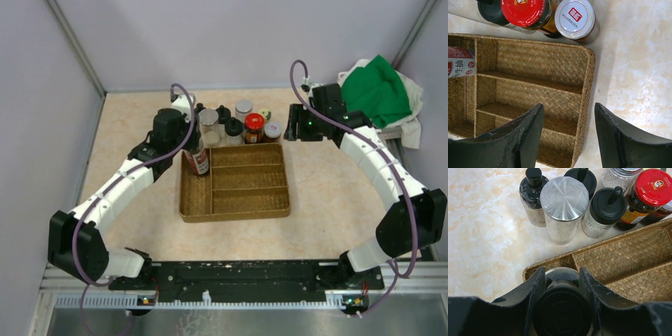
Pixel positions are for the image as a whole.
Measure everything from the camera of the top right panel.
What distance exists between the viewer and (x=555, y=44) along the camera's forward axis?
0.910 ft

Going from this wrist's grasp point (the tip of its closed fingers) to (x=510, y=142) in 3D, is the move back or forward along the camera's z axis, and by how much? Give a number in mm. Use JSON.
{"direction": "back", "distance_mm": 80}

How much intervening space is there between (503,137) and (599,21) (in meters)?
0.297

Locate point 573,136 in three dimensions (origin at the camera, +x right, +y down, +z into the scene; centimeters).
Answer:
(2.7, 10.3, 29.2)

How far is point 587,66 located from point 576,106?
0.387ft

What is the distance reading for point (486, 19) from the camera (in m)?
0.264

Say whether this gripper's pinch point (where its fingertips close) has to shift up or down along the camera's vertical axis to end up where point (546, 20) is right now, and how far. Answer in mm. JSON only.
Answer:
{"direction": "up", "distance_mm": 117}

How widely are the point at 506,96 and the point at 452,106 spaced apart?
14.9 centimetres

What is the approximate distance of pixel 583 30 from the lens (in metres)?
0.224

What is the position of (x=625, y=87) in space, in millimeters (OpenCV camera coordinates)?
(135, 8, 302)

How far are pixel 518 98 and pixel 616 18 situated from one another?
293mm

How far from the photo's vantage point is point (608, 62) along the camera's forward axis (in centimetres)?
30.7

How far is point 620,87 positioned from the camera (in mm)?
305

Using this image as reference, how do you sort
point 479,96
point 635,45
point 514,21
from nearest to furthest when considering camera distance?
point 514,21, point 635,45, point 479,96

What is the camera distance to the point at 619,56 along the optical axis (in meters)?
0.298

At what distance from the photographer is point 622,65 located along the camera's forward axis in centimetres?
29.8

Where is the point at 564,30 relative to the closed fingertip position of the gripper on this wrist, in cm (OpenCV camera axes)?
(-0.3, -10.4, 8.5)

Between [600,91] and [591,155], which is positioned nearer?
[600,91]

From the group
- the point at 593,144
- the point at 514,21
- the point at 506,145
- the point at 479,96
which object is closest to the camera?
the point at 506,145

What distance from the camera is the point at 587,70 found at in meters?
0.262

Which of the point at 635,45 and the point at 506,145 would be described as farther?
the point at 635,45

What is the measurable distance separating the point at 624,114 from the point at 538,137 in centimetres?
24.3

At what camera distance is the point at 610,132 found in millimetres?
88

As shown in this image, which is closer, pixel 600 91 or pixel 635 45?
pixel 635 45

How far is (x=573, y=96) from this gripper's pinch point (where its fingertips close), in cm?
19.6

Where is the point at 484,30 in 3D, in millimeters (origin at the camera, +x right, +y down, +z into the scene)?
(-191, -138, 404)

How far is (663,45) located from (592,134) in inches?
9.28
